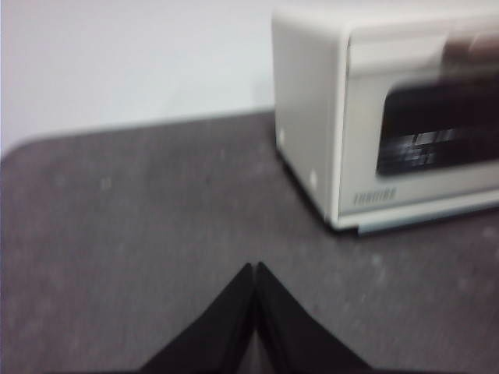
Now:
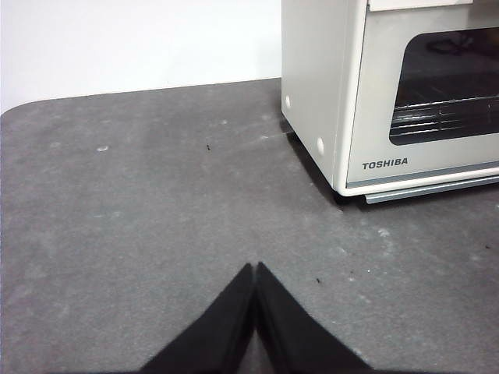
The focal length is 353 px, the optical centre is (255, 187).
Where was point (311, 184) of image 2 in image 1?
[306, 214]
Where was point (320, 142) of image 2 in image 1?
[314, 175]
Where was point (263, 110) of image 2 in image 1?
[258, 142]
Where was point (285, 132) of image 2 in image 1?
[281, 164]
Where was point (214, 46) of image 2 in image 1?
[211, 82]
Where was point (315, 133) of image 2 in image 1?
[309, 165]
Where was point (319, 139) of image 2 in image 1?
[312, 171]
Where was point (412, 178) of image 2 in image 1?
[402, 207]
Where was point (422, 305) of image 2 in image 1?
[414, 330]
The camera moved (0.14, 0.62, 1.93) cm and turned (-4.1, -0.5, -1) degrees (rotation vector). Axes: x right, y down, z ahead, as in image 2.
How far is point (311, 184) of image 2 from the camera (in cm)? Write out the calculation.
Match in image 1: (306, 214)
Lens distortion: small
Without the rotation = (306, 214) rotated by (4.1, 0.5, 1) degrees = (309, 190)
Shift in y = 190 - 184 = 6 px, too small to triangulate
Depth by eye: about 38.5 cm
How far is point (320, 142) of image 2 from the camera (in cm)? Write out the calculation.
Match in image 1: (314, 175)
Lens distortion: small
Without the rotation = (314, 175) rotated by (4.1, 0.5, 1) degrees = (318, 151)
Shift in y = 151 - 142 = 9 px, too small to triangulate
Depth by eye: about 33.7 cm
